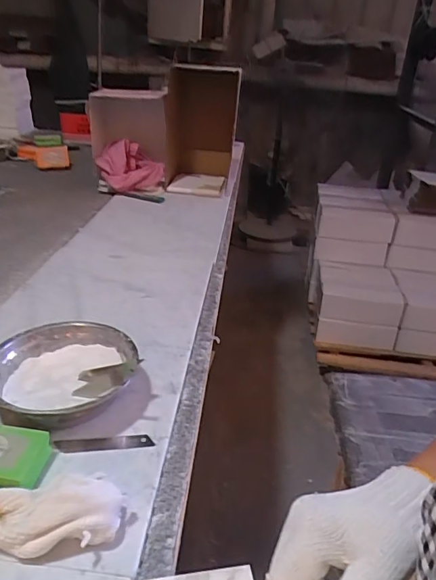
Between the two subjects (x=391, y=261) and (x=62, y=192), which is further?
(x=391, y=261)

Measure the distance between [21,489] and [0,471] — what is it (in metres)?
0.028

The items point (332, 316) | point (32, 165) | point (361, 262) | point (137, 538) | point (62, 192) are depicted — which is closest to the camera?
point (137, 538)

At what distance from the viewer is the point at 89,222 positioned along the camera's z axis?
1.045 meters

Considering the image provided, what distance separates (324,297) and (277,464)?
63.0 cm

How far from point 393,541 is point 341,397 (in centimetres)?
50.1

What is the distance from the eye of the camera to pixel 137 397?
0.546m

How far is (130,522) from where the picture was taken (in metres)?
0.407

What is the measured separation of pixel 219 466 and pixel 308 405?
19.27 inches

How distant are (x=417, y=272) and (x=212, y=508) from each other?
52.18 inches

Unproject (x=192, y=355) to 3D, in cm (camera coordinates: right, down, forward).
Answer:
(-3.5, 9.0, 63.7)

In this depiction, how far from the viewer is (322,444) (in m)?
1.544

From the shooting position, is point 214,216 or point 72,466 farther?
point 214,216

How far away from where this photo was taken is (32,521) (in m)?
0.368

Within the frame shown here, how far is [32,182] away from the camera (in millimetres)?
1290

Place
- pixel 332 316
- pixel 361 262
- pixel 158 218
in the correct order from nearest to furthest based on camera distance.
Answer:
pixel 158 218, pixel 332 316, pixel 361 262

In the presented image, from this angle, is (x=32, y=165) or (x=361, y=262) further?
(x=361, y=262)

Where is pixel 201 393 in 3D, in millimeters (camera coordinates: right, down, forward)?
(-21, 130, 579)

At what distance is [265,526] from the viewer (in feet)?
4.019

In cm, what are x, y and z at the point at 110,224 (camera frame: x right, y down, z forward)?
(-24.0, -14.5, 103.1)

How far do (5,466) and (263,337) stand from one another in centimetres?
167.9

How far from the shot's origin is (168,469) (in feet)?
1.536

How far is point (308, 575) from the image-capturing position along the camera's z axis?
0.932 ft
